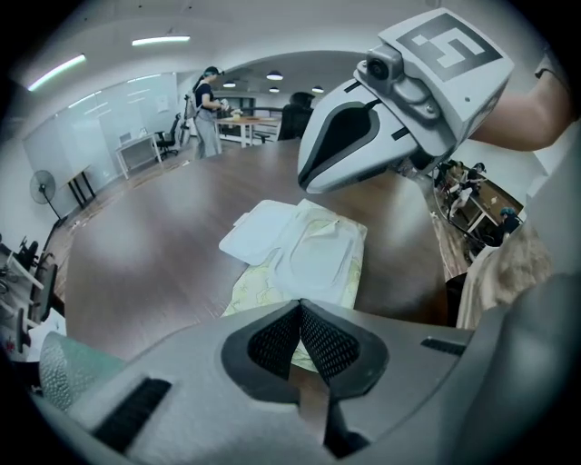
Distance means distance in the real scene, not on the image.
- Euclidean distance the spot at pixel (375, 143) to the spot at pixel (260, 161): 45 cm
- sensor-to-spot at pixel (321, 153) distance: 12 cm
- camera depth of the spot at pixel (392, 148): 8 cm
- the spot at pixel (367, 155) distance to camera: 9 cm
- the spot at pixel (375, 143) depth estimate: 8 cm
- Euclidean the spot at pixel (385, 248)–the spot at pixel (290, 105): 166 cm
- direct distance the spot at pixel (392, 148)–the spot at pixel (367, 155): 2 cm
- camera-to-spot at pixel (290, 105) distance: 114 cm
